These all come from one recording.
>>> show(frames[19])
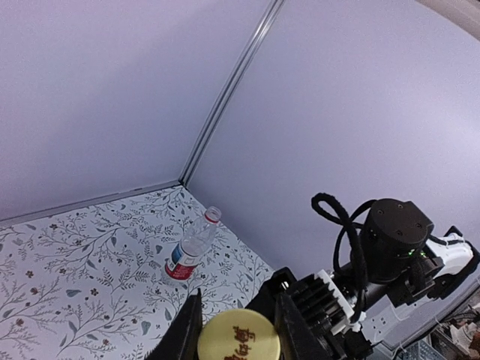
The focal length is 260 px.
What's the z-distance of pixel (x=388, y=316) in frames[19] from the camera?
About 43.6 cm

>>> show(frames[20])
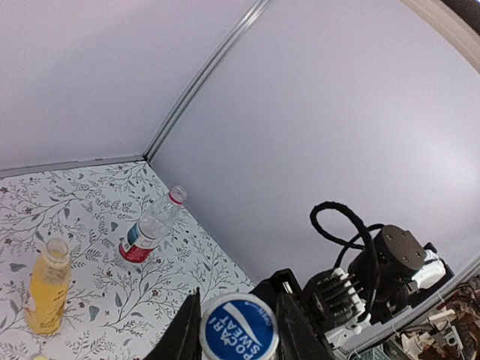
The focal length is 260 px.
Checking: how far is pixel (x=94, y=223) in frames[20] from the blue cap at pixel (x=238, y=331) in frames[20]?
About 55.2 cm

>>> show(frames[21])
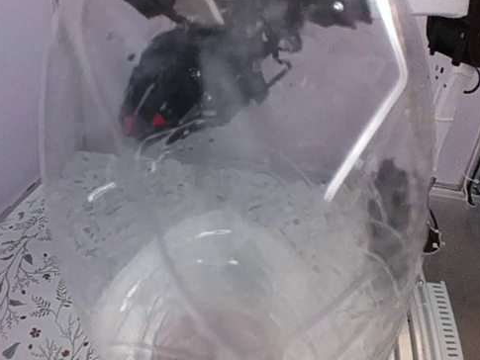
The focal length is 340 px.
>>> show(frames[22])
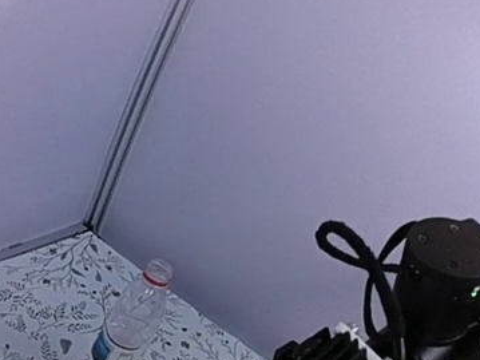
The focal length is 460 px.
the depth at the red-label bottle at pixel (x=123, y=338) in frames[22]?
About 48.4 cm

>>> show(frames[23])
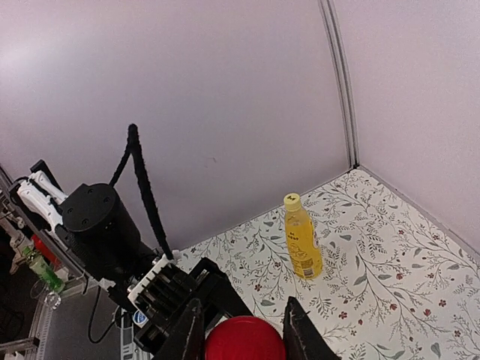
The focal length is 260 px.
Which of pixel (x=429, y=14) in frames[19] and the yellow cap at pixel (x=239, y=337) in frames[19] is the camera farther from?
Pixel (x=429, y=14) in frames[19]

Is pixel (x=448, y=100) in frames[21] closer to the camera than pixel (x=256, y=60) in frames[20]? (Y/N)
Y

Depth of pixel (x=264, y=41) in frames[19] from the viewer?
About 75.7 cm

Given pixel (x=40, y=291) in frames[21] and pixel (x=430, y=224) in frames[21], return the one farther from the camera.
Pixel (x=430, y=224) in frames[21]

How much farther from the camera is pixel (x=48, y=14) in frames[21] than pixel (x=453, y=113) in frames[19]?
12.6 cm

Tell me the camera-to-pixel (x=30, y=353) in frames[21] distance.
About 34.8 cm

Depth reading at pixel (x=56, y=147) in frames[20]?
About 52.2 cm

